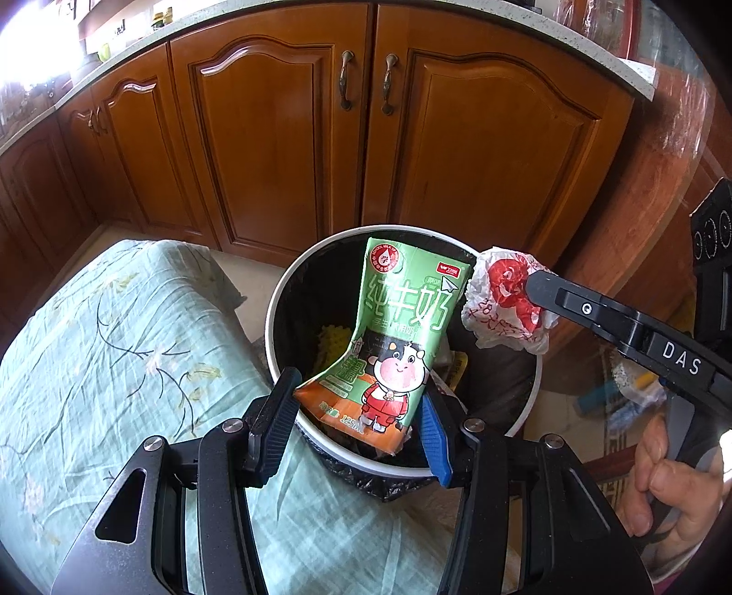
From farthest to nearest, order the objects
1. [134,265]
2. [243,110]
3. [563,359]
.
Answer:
[563,359] → [243,110] → [134,265]

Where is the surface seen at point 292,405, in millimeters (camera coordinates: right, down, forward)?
(-23, 39, 100)

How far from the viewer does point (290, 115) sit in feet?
1.457

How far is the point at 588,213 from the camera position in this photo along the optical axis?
0.452 meters

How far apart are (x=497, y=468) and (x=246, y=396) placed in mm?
163

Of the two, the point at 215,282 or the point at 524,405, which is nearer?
the point at 524,405

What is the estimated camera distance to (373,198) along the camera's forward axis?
0.553 m

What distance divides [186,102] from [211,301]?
21.74 inches

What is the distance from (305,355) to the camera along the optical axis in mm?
241

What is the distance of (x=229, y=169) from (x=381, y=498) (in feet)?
2.292

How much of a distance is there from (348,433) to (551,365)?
0.698 metres

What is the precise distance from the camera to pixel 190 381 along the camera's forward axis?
0.177 meters

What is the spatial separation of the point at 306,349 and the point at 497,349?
17.4 cm

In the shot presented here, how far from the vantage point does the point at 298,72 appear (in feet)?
1.209

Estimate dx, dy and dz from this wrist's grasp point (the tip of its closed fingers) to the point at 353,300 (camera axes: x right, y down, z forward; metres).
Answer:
(0.001, -0.035, 0.152)

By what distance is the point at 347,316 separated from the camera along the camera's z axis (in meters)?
0.296

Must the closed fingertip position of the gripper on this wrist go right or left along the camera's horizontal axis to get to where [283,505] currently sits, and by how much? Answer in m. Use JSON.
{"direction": "left", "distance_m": 0.041}

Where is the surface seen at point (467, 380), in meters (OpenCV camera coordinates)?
(0.120, 0.083, 0.270)

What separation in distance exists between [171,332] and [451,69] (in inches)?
19.69

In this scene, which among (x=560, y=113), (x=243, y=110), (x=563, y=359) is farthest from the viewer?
(x=563, y=359)

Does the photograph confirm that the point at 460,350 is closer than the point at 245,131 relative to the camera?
Yes

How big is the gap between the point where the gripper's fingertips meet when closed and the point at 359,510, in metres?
0.093

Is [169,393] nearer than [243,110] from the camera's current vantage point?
Yes

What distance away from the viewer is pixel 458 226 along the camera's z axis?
21.34 inches

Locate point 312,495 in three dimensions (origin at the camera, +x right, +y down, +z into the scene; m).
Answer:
(-0.024, 0.117, 0.139)

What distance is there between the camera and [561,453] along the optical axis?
0.056 meters

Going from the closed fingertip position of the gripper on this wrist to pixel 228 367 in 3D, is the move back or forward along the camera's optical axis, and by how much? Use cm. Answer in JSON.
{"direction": "forward", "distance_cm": 5.5}
